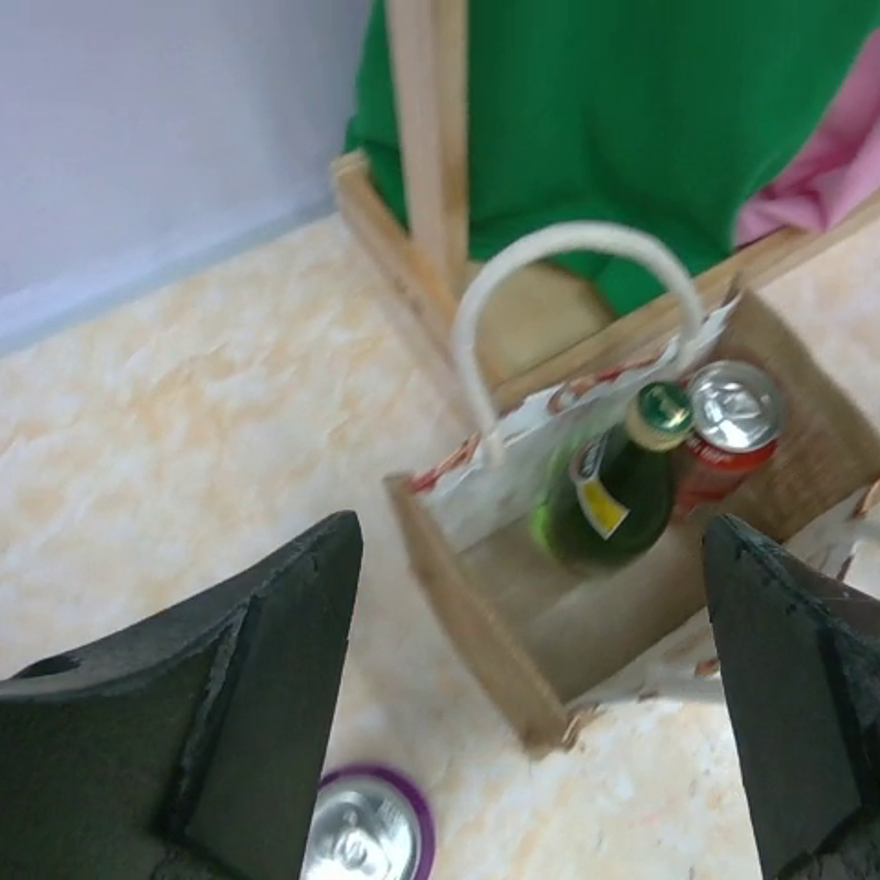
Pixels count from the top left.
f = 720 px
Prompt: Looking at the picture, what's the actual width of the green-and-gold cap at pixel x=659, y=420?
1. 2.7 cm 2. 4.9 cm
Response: 1. 2.7 cm

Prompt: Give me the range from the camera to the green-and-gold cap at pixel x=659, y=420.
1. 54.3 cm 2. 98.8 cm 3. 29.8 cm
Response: 3. 29.8 cm

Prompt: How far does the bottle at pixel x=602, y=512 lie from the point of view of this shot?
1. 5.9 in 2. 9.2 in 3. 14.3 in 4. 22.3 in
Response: 3. 14.3 in

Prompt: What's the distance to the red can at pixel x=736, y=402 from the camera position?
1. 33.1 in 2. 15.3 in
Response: 2. 15.3 in

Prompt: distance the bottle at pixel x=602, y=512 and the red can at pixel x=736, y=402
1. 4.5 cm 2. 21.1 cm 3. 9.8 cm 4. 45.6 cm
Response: 3. 9.8 cm

